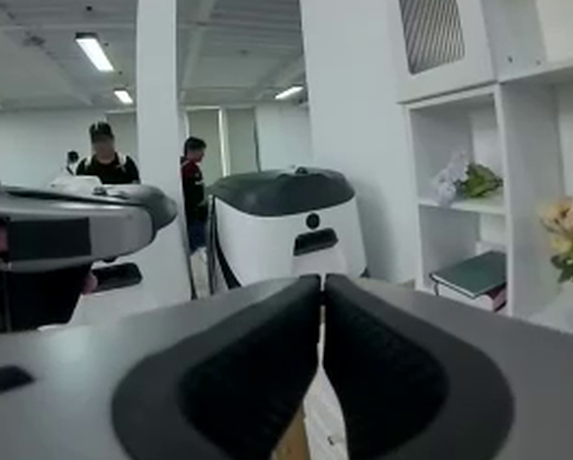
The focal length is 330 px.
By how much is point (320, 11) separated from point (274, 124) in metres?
2.763

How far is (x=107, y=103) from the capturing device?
4.381 metres

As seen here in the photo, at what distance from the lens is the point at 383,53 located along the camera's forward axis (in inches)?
43.57

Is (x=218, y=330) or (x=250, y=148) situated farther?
(x=250, y=148)

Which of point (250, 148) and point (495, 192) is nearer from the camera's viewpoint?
point (495, 192)

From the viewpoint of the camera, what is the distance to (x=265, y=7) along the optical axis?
2610mm

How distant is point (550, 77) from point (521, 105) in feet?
0.287

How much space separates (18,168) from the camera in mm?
4250

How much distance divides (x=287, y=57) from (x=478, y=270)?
380.4cm

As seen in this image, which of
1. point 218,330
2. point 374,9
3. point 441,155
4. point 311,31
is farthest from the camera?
point 311,31

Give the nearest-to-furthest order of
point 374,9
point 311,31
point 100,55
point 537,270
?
point 537,270
point 374,9
point 311,31
point 100,55

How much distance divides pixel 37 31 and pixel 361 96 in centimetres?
321.6

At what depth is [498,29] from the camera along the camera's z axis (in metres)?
0.483

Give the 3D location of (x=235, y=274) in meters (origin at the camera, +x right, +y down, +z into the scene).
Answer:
(-0.178, 0.158, 1.201)

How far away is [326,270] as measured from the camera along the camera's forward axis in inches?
47.61

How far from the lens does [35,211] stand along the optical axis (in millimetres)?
143

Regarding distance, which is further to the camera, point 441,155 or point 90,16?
point 90,16

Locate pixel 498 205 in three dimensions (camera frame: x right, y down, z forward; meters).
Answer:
(0.428, -0.028, 0.602)

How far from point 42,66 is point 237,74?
8.325 ft

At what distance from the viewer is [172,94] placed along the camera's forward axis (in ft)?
5.156

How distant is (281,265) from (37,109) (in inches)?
200.69

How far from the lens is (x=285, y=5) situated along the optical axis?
2.578m

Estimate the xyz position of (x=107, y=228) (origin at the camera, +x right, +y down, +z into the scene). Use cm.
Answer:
(-9.2, 0.3, 16.5)
